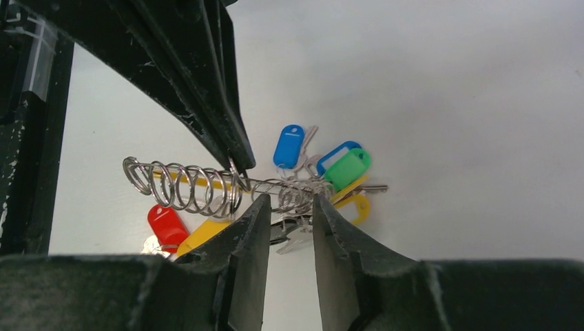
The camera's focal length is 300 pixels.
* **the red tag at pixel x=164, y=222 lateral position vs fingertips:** 0.106 metres left
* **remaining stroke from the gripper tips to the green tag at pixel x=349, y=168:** 0.079 metres
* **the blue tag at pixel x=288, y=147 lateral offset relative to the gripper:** 0.003 metres left
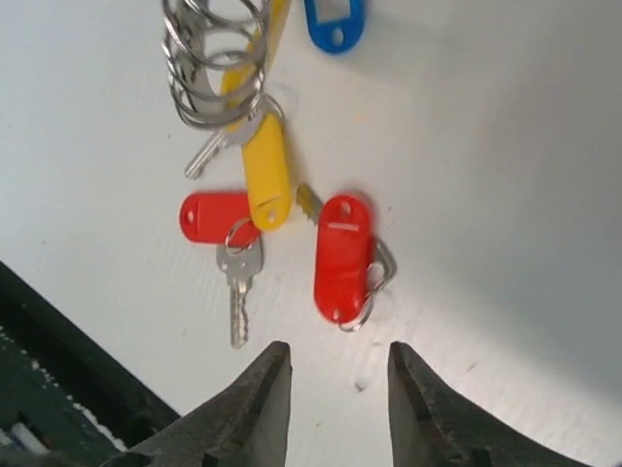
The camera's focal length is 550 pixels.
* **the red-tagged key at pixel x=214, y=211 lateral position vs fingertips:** 0.054 metres left
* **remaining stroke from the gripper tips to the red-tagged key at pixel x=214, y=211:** 0.095 metres
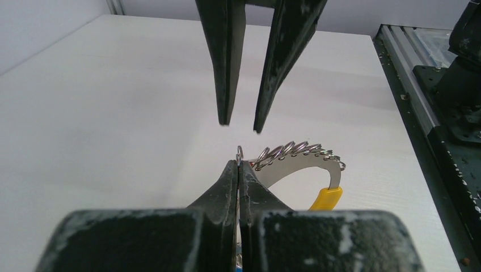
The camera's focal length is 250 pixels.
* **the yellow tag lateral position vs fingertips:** 0.069 metres right
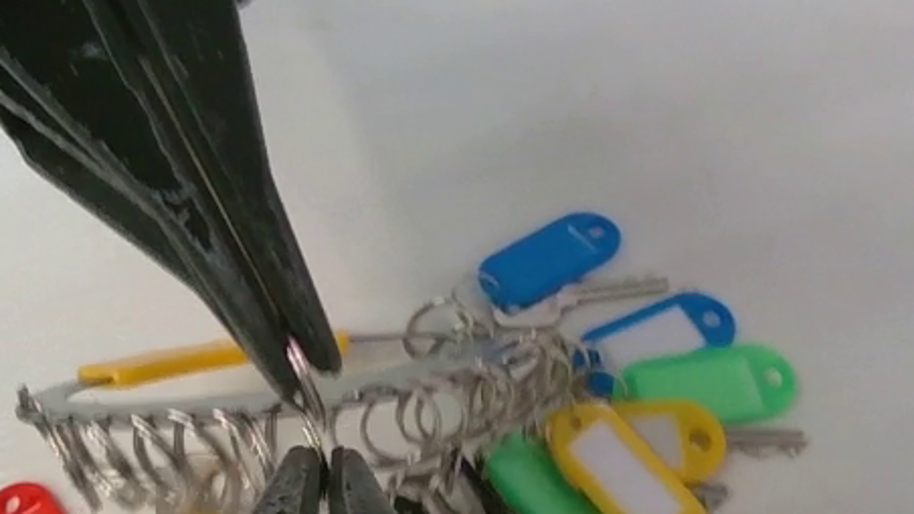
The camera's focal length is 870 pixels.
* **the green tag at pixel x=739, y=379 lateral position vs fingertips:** 0.113 metres right
